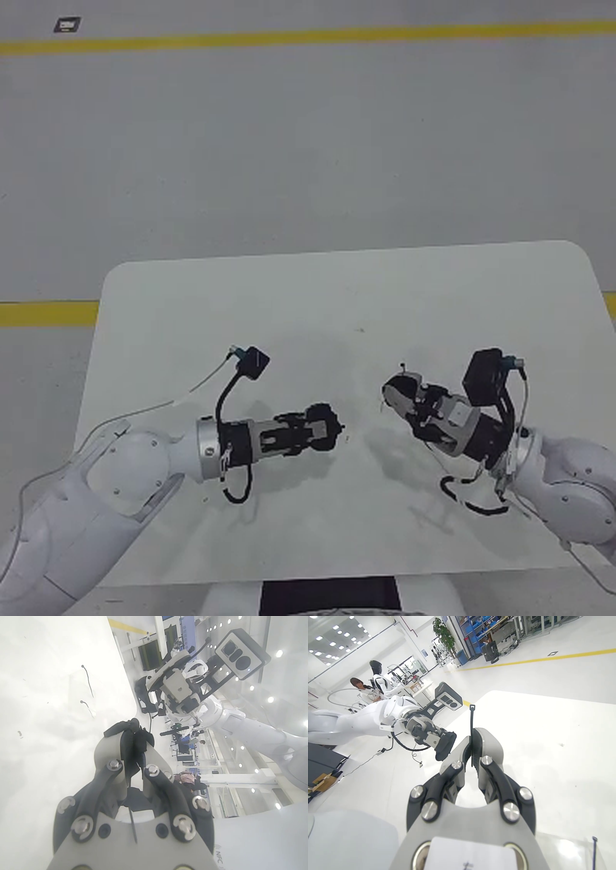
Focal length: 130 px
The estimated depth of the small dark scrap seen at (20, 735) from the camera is 181 mm.
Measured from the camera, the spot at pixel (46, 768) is 217 mm away.
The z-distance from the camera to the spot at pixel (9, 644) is 172 mm.
